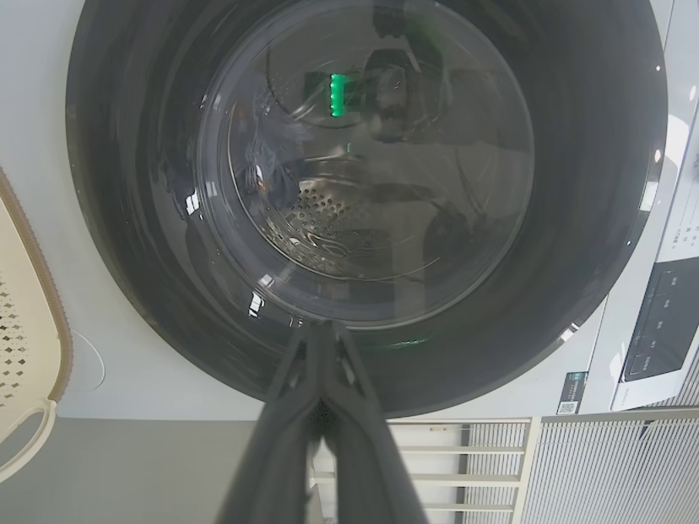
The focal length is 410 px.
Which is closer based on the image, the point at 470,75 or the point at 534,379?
the point at 470,75

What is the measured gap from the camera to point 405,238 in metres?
0.413

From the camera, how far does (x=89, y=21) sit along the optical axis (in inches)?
12.00

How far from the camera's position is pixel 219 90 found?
0.355 m

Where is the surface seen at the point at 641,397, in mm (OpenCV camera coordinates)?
(360, 167, 496)

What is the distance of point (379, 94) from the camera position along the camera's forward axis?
1.202 feet

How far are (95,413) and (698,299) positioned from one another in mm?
762

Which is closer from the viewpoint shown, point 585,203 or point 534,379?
point 585,203

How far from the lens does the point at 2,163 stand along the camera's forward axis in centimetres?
38.6

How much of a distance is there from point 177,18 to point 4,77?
0.186 metres

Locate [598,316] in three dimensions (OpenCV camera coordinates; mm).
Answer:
(271, 59, 446)

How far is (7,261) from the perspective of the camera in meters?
0.398

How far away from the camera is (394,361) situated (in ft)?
1.403

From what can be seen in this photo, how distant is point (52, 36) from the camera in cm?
34.1

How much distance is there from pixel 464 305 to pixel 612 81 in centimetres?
21.7

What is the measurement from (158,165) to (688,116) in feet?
1.546

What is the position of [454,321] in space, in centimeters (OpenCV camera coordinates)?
(10.7, 6.0, 41.2)

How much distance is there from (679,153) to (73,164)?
54.5cm

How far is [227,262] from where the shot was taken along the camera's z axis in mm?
406

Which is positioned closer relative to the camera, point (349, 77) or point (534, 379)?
point (349, 77)

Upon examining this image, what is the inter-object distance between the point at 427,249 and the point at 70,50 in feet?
1.201
